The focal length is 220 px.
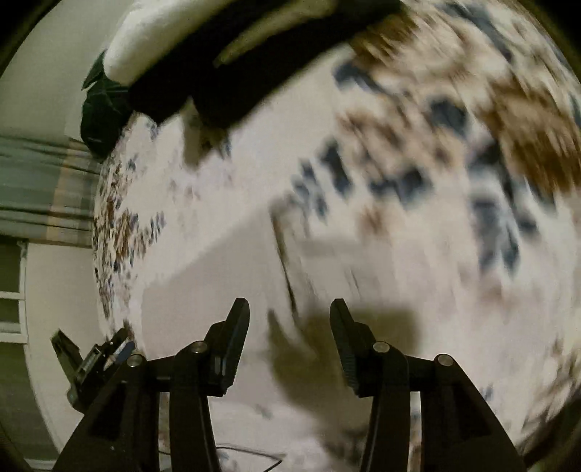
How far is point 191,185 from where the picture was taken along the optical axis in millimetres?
339

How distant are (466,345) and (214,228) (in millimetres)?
319

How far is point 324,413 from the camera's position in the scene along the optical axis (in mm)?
192

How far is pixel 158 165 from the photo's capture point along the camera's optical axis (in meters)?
0.44

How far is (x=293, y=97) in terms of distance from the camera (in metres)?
0.23

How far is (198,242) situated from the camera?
31.5cm

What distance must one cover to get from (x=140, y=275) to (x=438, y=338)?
0.56 m

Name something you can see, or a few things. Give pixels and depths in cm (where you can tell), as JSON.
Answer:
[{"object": "black garment", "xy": [236, 84], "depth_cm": 23.4}, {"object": "green garment", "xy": [101, 116]}]

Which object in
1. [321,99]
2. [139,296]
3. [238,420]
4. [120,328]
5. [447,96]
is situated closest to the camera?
[447,96]

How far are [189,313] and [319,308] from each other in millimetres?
225

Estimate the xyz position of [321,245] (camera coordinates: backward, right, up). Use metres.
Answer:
(-0.208, 0.031, 0.001)

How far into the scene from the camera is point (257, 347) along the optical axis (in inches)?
9.57

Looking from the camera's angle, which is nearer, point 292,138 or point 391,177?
point 391,177

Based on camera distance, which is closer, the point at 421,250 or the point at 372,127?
the point at 421,250

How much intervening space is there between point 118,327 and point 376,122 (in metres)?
0.87

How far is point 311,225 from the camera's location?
215 mm

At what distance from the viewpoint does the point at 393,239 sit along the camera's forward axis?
171 mm

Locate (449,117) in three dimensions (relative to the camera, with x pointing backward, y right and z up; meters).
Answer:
(-0.137, 0.147, 0.118)
